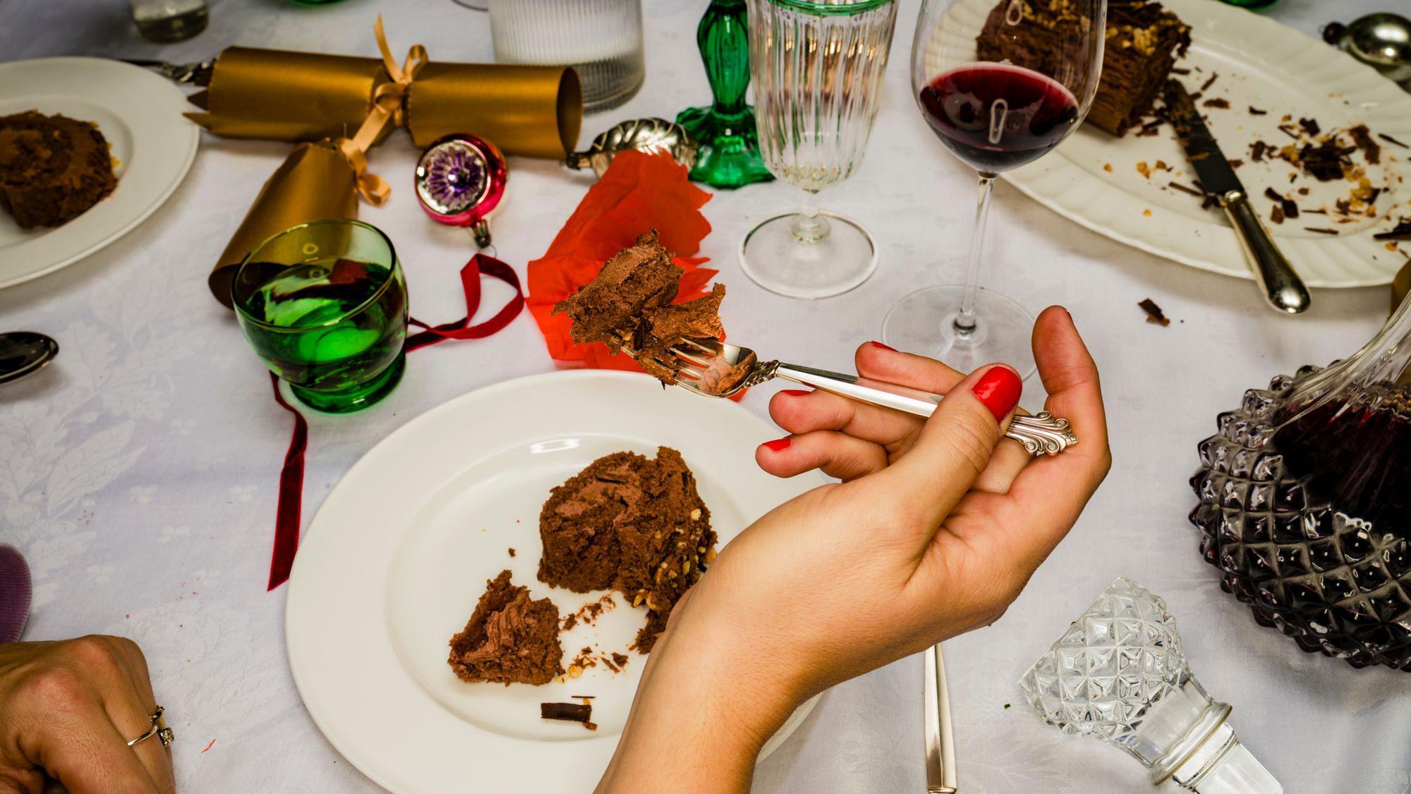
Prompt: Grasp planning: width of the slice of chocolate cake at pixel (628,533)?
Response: 6.9 centimeters.

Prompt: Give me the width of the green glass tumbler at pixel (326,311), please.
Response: 7.3 centimeters.

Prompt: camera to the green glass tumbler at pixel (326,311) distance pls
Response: 51.1 centimeters.

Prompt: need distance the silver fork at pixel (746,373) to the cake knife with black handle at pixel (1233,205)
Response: 26.2 centimeters.

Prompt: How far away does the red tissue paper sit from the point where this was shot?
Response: 50.9 centimeters.

